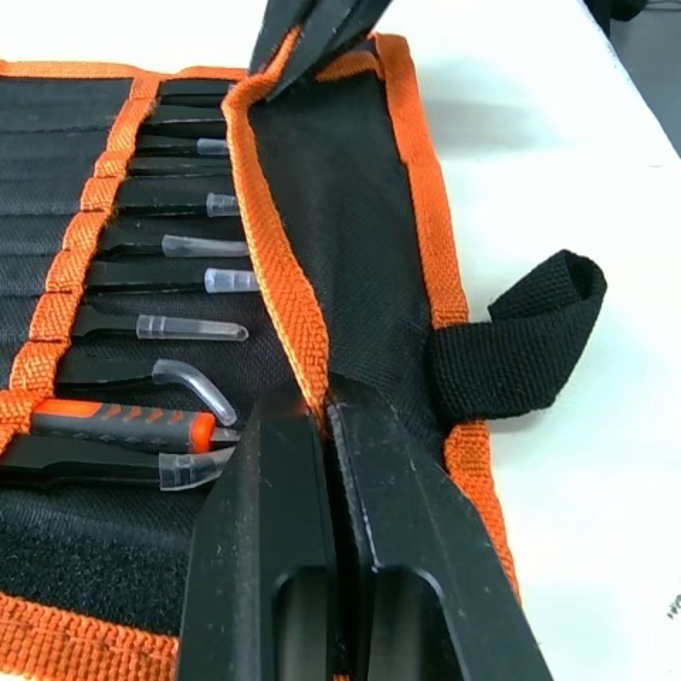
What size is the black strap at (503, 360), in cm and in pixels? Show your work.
Real size ≈ 4.3 cm
Endpoints: (437, 402), (604, 297)
Apparent size = √((604 − 437)² + (402 − 297)²) = 197 px
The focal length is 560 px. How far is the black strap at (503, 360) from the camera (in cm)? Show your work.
Distance = focal length × real size / apparent size = 560 × 4.3 / 197 = 12.2 cm
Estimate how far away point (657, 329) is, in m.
0.146
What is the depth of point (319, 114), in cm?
17.7
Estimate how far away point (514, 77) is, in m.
0.227
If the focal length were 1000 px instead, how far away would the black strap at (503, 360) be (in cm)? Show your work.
Distance = focal length × real size / apparent size = 1000 × 4.3 / 197 = 21.8 cm
